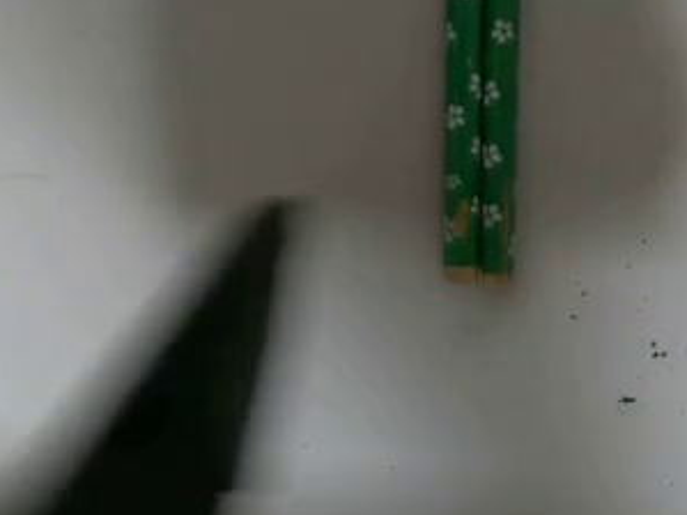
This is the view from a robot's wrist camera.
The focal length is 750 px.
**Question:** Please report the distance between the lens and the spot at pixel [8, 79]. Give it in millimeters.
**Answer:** 158 millimeters.

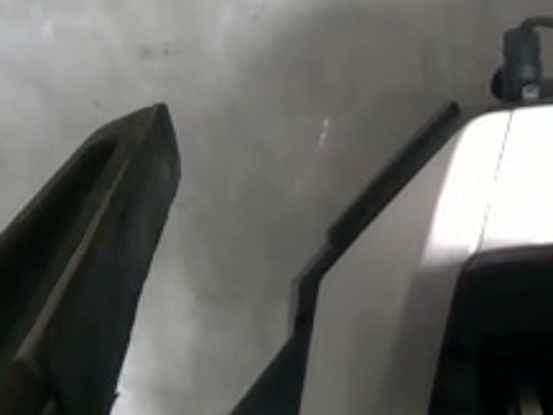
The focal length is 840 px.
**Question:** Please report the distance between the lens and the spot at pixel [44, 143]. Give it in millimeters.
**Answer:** 762 millimeters.

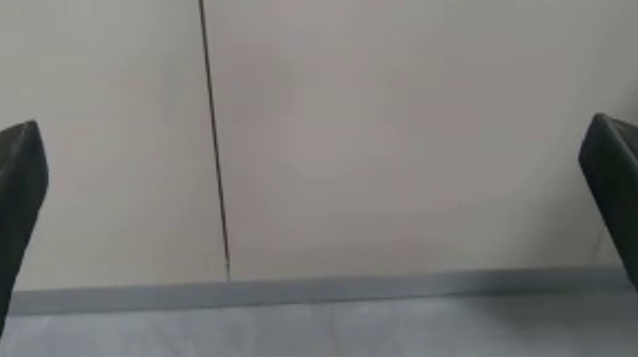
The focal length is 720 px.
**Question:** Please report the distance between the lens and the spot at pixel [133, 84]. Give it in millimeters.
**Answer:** 615 millimeters.

